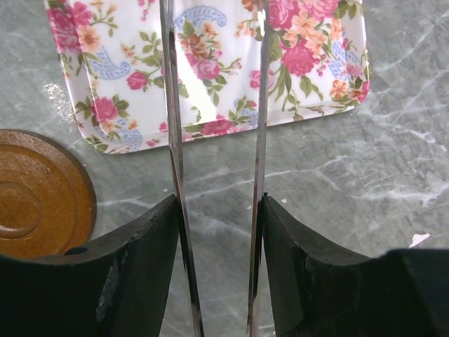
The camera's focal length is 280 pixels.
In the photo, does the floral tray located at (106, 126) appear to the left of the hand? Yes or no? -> Yes.
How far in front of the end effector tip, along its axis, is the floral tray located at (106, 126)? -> Approximately 65 mm.
